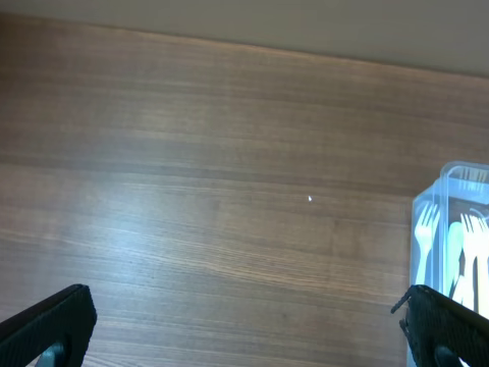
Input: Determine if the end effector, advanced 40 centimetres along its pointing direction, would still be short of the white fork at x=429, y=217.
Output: no
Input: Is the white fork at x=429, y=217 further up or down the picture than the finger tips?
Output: up
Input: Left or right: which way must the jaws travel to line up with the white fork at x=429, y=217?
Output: right
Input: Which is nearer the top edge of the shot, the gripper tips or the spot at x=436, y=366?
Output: the gripper tips
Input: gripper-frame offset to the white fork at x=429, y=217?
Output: 25.0 centimetres right, 17.5 centimetres down, 32.7 centimetres forward
